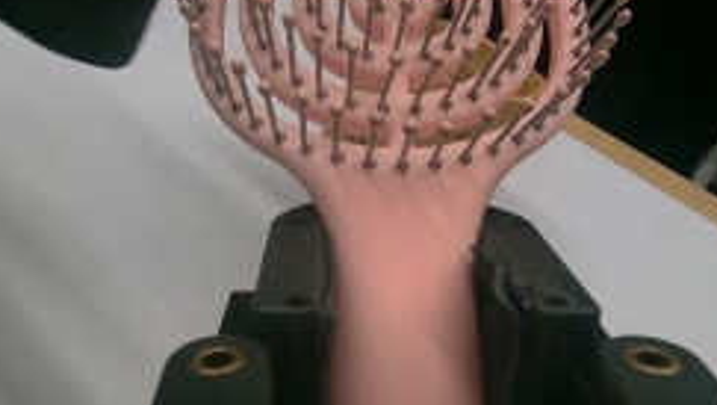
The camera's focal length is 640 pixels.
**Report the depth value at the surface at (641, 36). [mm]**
1591

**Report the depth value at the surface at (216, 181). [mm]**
282

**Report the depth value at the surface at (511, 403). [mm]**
75

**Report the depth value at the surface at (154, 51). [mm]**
365

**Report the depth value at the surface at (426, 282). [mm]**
88

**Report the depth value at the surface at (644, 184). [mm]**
414

